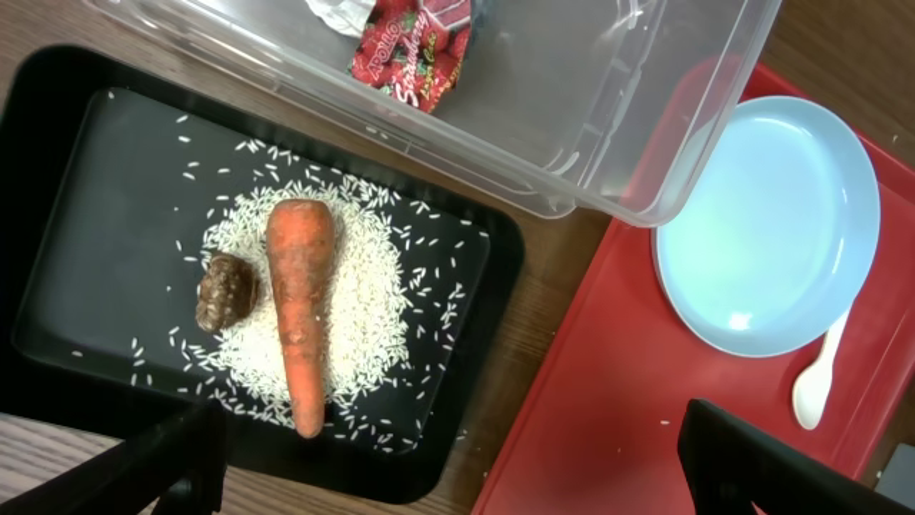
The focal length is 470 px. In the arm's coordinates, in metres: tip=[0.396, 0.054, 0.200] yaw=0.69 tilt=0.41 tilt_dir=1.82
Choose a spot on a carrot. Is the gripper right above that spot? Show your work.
Carrot: at (298, 309)
Going straight down, the gripper lands at: (396, 283)
Gap right in the picture ≈ -0.056 m
Gap up in the picture ≈ -0.010 m
Picture right, in the arm's axes = (cos(yaw), sin(yaw)) = (cos(0.69), sin(0.69)) = (0.771, 0.637)
Picture up, in the arm's axes = (-sin(yaw), cos(yaw)) = (-0.637, 0.771)
Move = gap right × picture right + gap up × picture up = -0.056 × (0.771, 0.637) + (-0.010) × (-0.637, 0.771) = (-0.037, -0.043) m
New position = tip + move = (0.396, 0.054) + (-0.037, -0.043) = (0.359, 0.011) m
Distance to move = √((-0.037)² + (-0.043)²) = 0.057 m
Lined up (within 0.02 m)? 0.057 ≥ 0.02, so no
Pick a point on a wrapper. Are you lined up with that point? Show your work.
Wrapper: at (408, 52)
Going straight down, the gripper lands at: (396, 283)
Gap right in the picture ≈ 0.005 m
Gap up in the picture ≈ 0.135 m
Picture right, in the arm's axes = (cos(yaw), sin(yaw)) = (cos(0.69), sin(0.69)) = (0.771, 0.637)
Picture up, in the arm's axes = (-sin(yaw), cos(yaw)) = (-0.637, 0.771)
Move = gap right × picture right + gap up × picture up = 0.005 × (0.771, 0.637) + 0.135 × (-0.637, 0.771) = (-0.082, 0.107) m
New position = tip + move = (0.396, 0.054) + (-0.082, 0.107) = (0.314, 0.161) m
Distance to move = √((-0.082)² + 0.107²) = 0.135 m
Lined up (within 0.02 m)? 0.135 ≥ 0.02, so no
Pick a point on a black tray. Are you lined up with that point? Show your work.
Black tray: at (72, 170)
Going straight down, the gripper lands at: (396, 283)
Gap right in the picture ≈ -0.180 m
Gap up in the picture ≈ 0.066 m
Picture right, in the arm's axes = (cos(yaw), sin(yaw)) = (cos(0.69), sin(0.69)) = (0.771, 0.637)
Picture up, in the arm's axes = (-sin(yaw), cos(yaw)) = (-0.637, 0.771)
Move = gap right × picture right + gap up × picture up = -0.180 × (0.771, 0.637) + 0.066 × (-0.637, 0.771) = (-0.181, -0.064) m
New position = tip + move = (0.396, 0.054) + (-0.181, -0.064) = (0.215, -0.010) m
Distance to move = √((-0.181)² + (-0.064)²) = 0.192 m
Lined up (within 0.02 m)? 0.192 ≥ 0.02, so no
